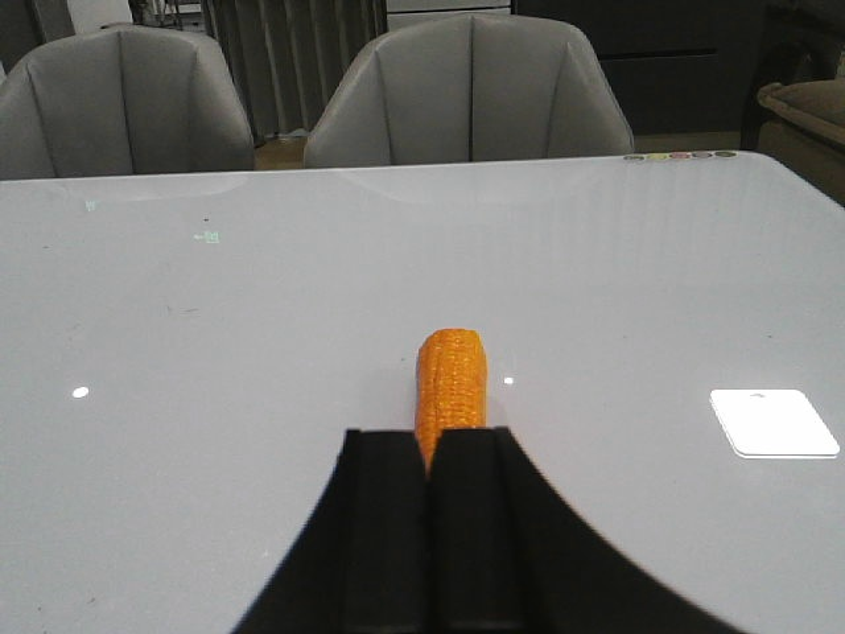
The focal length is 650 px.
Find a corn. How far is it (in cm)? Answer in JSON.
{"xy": [450, 383], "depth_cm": 35.8}
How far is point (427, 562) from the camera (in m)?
0.088
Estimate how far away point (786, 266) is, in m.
0.554
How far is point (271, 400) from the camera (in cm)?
42.8
